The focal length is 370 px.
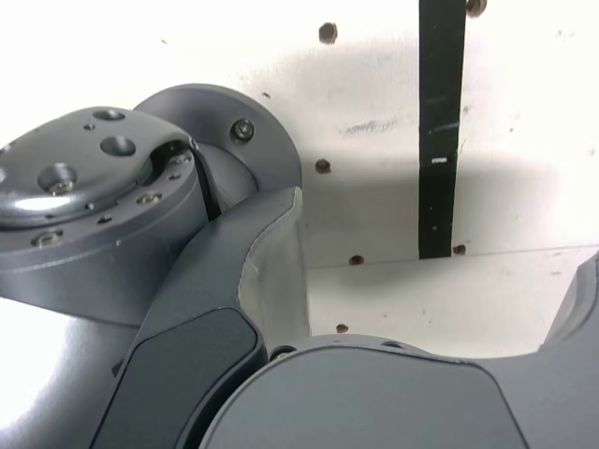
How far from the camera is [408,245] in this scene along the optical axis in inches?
8.99

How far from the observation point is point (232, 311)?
0.074 meters

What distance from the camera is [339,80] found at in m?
0.176

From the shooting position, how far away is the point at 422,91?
6.93 inches

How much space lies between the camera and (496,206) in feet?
0.682

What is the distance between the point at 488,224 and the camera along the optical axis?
8.47 inches

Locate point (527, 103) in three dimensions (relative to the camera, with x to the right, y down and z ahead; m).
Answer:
(0.112, -0.059, 0.175)

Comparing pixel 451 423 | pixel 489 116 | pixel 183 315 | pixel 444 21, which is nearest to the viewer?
pixel 451 423

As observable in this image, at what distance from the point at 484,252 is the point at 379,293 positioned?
72 millimetres

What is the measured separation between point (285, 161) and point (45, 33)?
0.131 metres

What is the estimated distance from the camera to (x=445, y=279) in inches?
9.51

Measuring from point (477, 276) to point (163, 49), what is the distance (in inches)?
8.94

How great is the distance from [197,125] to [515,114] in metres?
0.157

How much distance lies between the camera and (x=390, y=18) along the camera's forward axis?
0.524 feet

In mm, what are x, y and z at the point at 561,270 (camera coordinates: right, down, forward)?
(168, 29, 230)

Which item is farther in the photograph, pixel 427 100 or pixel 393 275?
pixel 393 275

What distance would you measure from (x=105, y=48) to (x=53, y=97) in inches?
1.71

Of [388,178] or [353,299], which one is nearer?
[388,178]

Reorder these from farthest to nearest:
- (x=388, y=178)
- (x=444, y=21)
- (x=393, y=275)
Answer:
1. (x=393, y=275)
2. (x=388, y=178)
3. (x=444, y=21)

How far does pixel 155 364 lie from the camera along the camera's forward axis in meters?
0.066

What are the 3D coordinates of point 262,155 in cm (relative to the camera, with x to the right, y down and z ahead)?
(-1.7, -3.5, 18.7)

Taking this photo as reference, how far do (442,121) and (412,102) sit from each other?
0.74 inches
